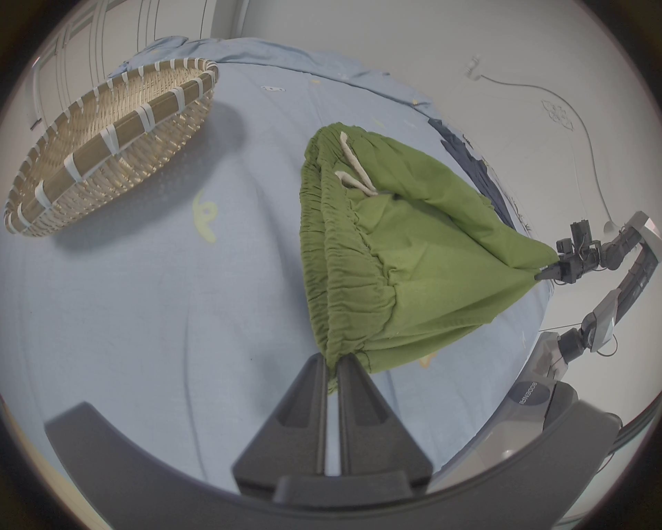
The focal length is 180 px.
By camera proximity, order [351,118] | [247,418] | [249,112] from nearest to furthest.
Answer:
1. [247,418]
2. [249,112]
3. [351,118]

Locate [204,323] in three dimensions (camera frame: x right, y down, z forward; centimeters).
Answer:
(-7.9, 3.7, 9.4)

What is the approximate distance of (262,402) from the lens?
8.7cm

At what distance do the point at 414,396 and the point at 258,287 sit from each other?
0.500ft

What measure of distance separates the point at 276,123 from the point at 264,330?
0.258 m

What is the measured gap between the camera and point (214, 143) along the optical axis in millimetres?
152

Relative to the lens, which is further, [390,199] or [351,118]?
[351,118]

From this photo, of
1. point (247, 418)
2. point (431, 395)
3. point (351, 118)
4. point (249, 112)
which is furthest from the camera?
point (351, 118)

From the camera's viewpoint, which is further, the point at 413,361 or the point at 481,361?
the point at 481,361

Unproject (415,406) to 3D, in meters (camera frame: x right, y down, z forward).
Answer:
(0.070, 0.118, 0.116)

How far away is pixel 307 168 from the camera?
0.541 feet

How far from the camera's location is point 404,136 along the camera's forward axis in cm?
35.1

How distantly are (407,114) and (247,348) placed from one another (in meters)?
0.792

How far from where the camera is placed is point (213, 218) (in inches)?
4.83

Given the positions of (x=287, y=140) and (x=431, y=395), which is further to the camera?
(x=287, y=140)

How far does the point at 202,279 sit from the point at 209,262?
0.013m

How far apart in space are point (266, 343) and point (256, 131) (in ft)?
0.769

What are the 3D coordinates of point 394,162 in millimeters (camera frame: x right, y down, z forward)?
(72, -117, 180)

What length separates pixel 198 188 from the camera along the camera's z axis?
12.7cm

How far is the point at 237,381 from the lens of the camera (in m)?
0.088

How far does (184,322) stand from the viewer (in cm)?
8.9

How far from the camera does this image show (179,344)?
0.273ft

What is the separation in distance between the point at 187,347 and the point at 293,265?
0.300 ft
